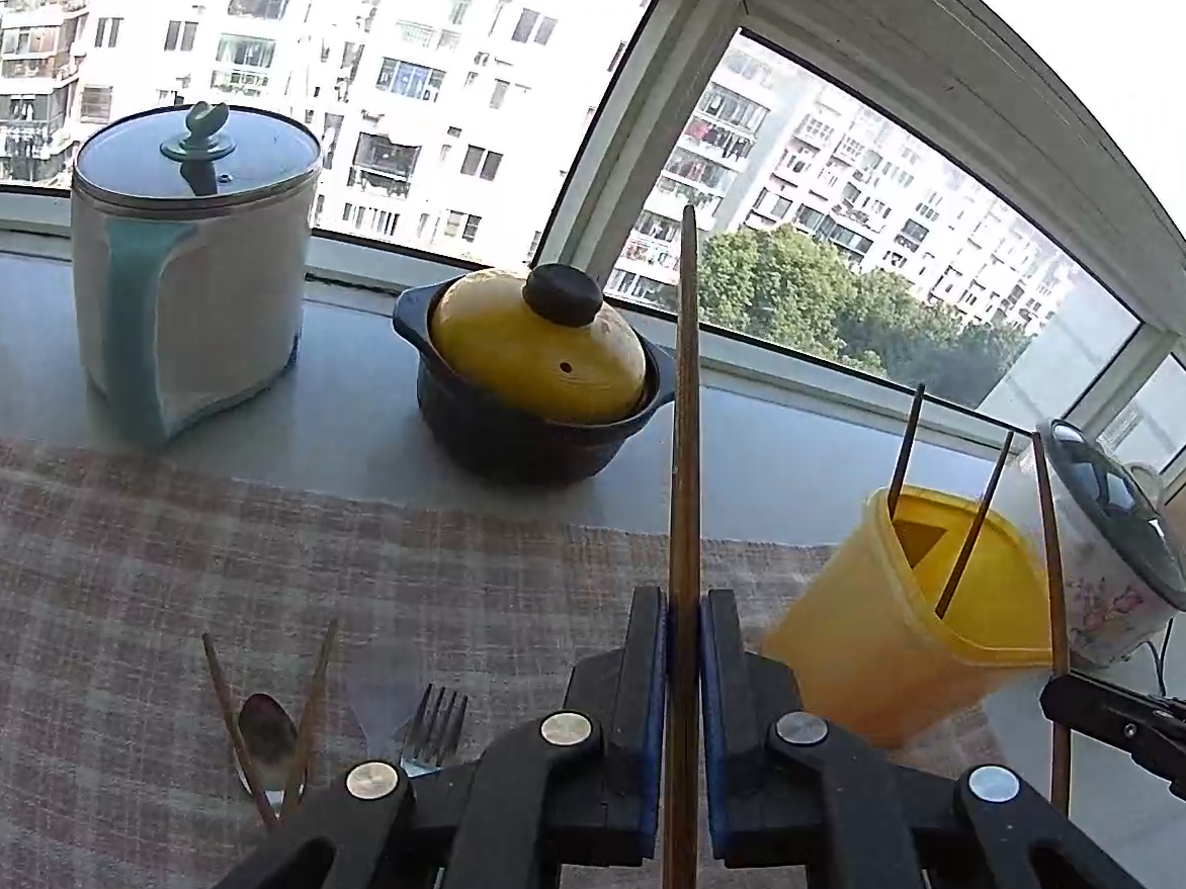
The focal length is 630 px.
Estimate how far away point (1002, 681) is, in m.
0.294
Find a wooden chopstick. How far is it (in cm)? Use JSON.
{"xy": [678, 875], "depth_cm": 10.3}
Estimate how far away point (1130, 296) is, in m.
0.717
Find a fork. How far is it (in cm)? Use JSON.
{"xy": [431, 738], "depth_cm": 25.4}
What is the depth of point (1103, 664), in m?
0.517
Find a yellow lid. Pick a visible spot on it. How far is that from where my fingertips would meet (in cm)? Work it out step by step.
Where the fingertips would meet: pixel (677, 611), depth ≈ 13.1 cm
Yellow lid: pixel (537, 341), depth ≈ 35.6 cm
Forward = object depth - fingertip depth = 35.6 - 13.1 = 22.5 cm
Right of the fingertips ≈ -8.2 cm
Down from the fingertips ≈ -9.7 cm
Straight-line distance = √(forward² + right² + down²) = √(22.5² + (-8.2)² + (-9.7)²) = 25.8 cm
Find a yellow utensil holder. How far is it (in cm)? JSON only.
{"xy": [864, 642], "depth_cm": 29.5}
